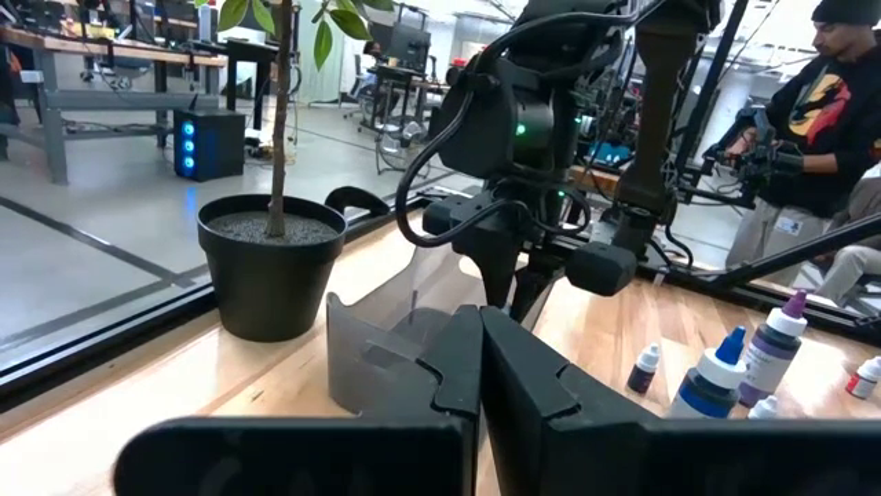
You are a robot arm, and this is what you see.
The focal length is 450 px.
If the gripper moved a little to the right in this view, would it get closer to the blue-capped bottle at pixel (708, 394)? yes
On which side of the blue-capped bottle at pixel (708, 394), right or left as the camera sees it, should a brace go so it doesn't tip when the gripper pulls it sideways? left
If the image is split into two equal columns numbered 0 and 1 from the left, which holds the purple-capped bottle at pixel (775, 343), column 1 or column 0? column 1
